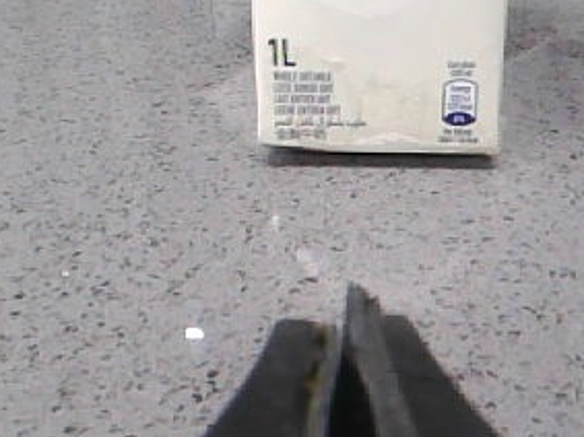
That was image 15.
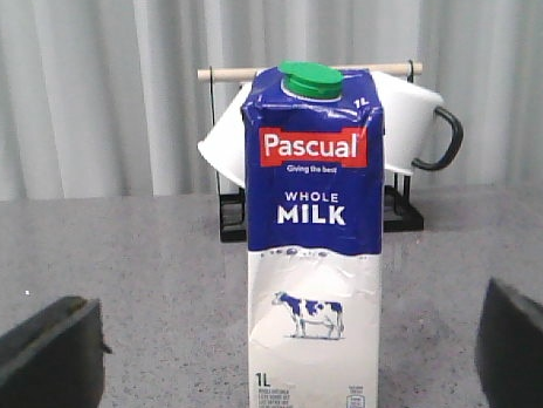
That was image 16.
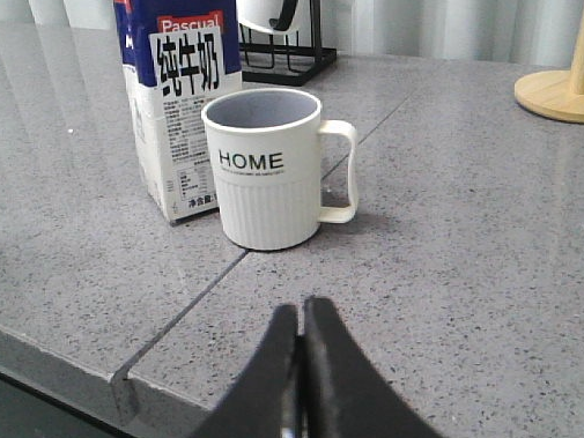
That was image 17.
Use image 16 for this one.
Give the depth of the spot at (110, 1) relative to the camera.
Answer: 28.3 inches
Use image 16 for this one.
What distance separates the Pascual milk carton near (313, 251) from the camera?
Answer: 11.9 inches
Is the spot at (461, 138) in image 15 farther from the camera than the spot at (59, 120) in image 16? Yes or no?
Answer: no
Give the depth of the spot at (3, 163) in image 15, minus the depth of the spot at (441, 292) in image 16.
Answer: -6.7 inches
